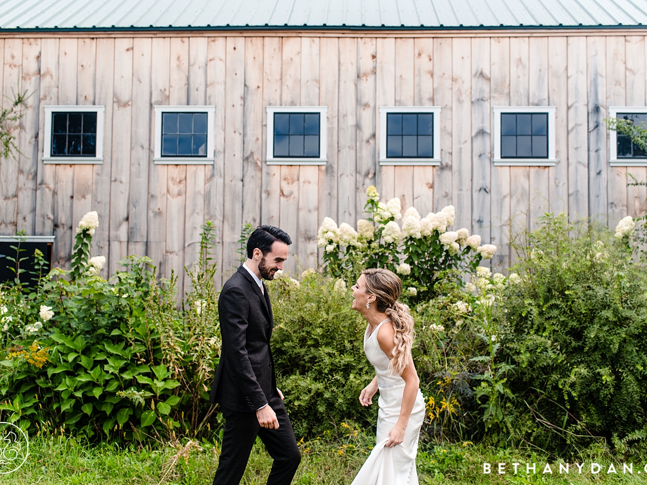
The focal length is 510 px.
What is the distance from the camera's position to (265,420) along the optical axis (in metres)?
3.13

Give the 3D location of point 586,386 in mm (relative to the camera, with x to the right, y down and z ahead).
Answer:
(2457, 1345, 4695)

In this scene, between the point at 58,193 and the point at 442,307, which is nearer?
the point at 442,307

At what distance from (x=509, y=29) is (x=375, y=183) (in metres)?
3.71

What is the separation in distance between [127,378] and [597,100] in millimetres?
8869

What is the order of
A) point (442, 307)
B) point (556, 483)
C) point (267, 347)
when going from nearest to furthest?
point (267, 347)
point (556, 483)
point (442, 307)

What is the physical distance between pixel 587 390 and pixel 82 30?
9.97 meters

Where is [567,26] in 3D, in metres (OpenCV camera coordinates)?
(4.38, -3.88, 9.03)

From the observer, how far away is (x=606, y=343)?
472 cm

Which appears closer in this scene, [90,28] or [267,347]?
[267,347]

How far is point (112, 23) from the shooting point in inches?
380

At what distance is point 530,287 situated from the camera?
5269mm

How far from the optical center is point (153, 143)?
30.7 feet

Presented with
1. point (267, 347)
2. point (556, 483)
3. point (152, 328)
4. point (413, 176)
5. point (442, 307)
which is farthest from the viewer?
point (413, 176)

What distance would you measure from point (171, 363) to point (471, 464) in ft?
9.50

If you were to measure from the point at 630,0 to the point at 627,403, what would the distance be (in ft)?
30.6

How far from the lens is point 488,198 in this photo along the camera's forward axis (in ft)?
29.6

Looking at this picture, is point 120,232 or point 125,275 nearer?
point 125,275

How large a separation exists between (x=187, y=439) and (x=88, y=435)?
0.93 metres

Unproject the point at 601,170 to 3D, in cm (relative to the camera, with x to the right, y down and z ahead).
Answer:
(495, -129, 896)

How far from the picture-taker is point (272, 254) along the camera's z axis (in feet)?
11.3

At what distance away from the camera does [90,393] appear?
15.8 ft

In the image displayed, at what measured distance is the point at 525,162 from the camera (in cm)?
901
